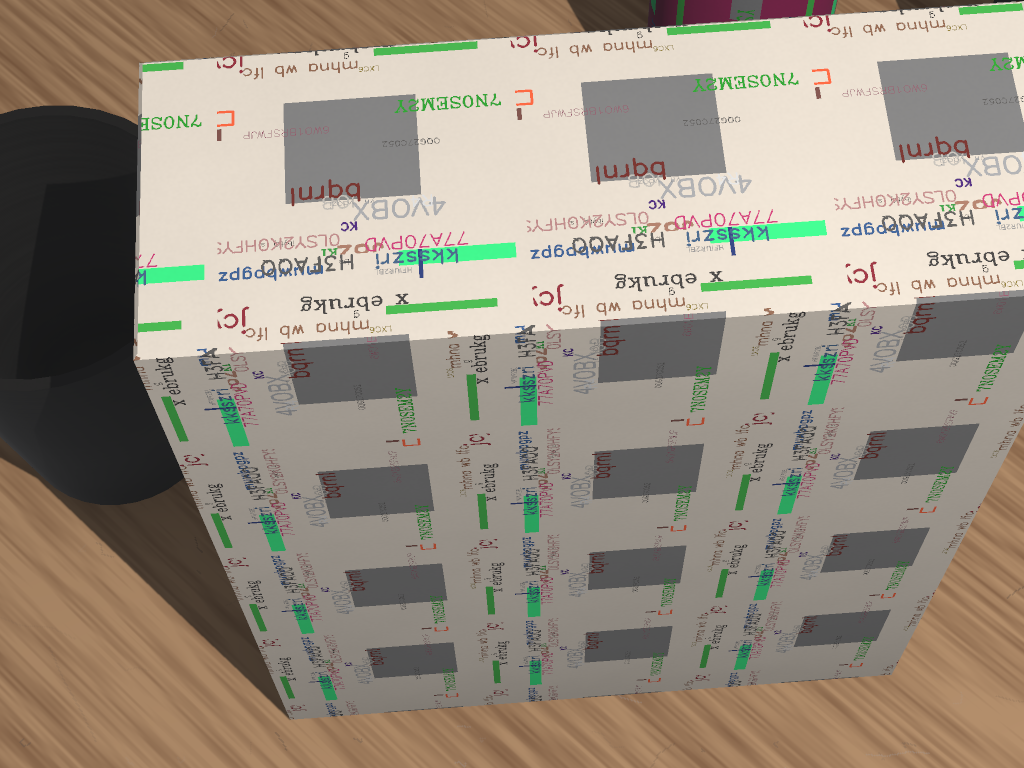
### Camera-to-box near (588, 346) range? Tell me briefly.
Around 32.2 cm.

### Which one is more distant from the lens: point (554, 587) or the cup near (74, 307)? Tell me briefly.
Looks like the cup near (74, 307).

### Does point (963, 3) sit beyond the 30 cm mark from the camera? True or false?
true

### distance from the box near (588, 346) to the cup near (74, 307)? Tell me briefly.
Just about 25.6 cm.

